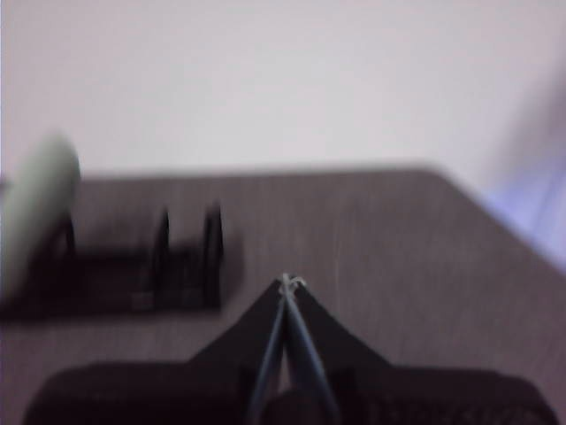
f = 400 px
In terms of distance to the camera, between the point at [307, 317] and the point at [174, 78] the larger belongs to the point at [174, 78].
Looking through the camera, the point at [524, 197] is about 902 mm away.
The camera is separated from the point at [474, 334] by 413 mm.
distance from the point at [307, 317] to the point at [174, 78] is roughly 680 mm
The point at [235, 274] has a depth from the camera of 498 mm.
